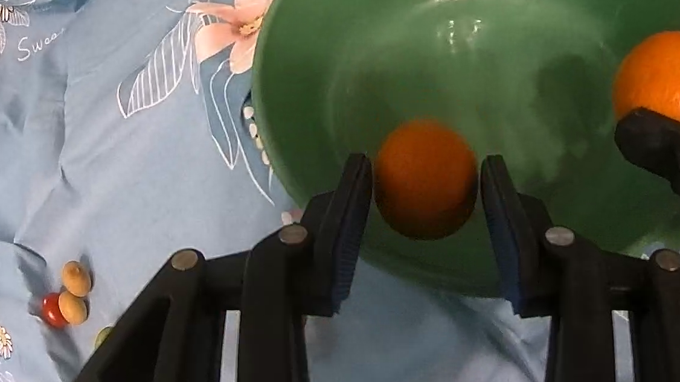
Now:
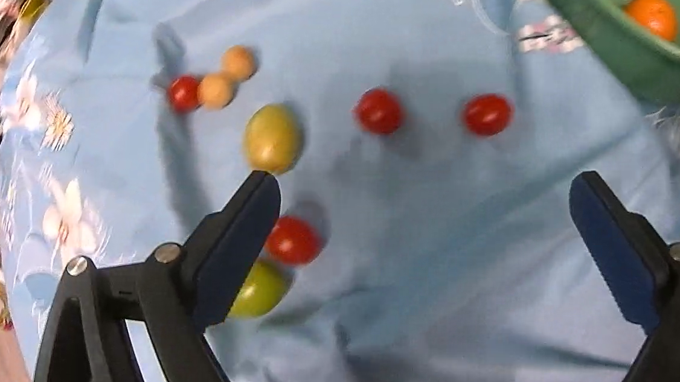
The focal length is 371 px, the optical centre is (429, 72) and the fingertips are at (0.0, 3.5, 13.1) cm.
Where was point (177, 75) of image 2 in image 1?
[45, 294]
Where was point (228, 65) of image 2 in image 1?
[67, 285]
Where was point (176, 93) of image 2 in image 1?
[48, 315]
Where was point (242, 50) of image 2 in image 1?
[72, 267]
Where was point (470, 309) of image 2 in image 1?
out of view
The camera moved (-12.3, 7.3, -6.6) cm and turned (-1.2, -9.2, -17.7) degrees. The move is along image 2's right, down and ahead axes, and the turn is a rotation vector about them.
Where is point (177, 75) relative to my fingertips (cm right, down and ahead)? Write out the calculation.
In image 1: (45, 294)
Lens distortion: too large to triangulate
Depth ≈ 24.8 cm
Right of the camera ≈ -20.2 cm
Down from the camera ≈ 0.3 cm
Offset = (right, down, depth) − fingertips = (-20.2, 0.3, 24.8) − (0.0, 3.5, 13.1) = (-20.2, -3.2, 11.7) cm
Between the fingers? no
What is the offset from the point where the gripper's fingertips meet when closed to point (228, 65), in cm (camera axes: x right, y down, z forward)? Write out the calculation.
In image 1: (67, 285)
Lens distortion: too large to triangulate
Depth ≈ 24.3 cm
Right of the camera ≈ -14.7 cm
Down from the camera ≈ -0.5 cm
Offset = (right, down, depth) − fingertips = (-14.7, -0.5, 24.3) − (0.0, 3.5, 13.1) = (-14.7, -4.0, 11.2) cm
Between the fingers? no
